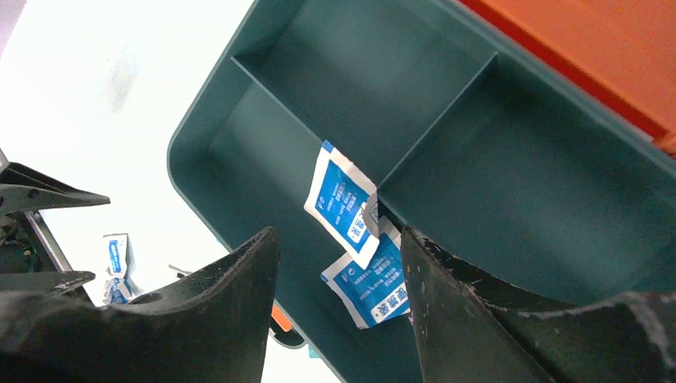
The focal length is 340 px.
Q1. How far does the TCP still need to travel forward to reach the level of the dark teal compartment tray at x=505, y=165?
1: 5.3 cm
2: 2.5 cm
A1. 2: 2.5 cm

Q2. Is the gripper lined up with the dark teal compartment tray at x=505, y=165 to within 3.4 cm?
1: Yes
2: No
A2. 2: No

